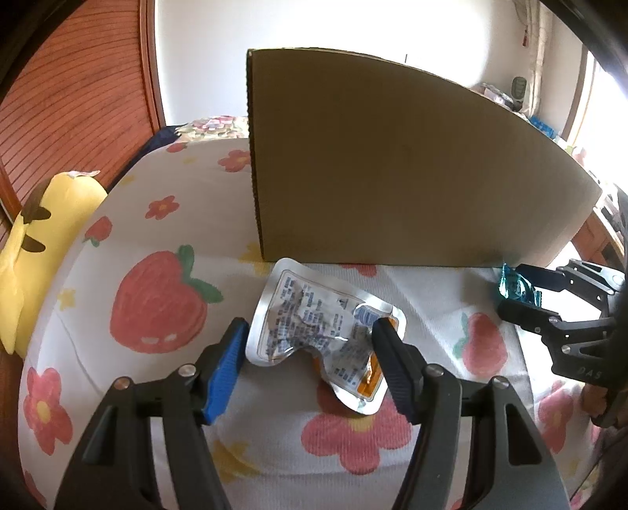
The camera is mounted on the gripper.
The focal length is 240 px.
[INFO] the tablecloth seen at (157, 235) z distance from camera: 15.9 cm.
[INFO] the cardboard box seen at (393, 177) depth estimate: 10.1 cm.
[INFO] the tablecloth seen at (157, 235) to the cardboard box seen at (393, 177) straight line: 16.8 cm.
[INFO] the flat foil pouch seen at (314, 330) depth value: 10.8 cm.
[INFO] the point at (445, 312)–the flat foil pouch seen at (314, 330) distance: 9.0 cm.
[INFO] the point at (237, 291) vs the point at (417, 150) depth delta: 4.8 cm.
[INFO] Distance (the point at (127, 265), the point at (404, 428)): 20.3 cm.
